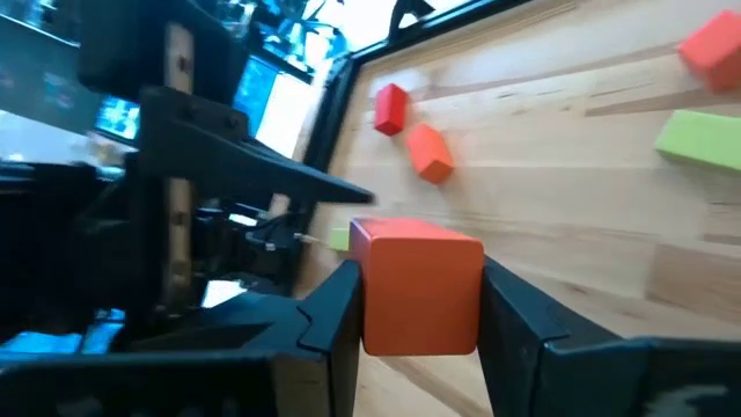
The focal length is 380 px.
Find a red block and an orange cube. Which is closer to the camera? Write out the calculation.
Red block: pixel (391, 96), depth ~ 50.2 cm
Orange cube: pixel (431, 156), depth ~ 39.6 cm
Compare the depths: 39.6 < 50.2
Answer: orange cube
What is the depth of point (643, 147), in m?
0.271
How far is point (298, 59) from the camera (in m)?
3.336
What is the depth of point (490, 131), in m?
0.385
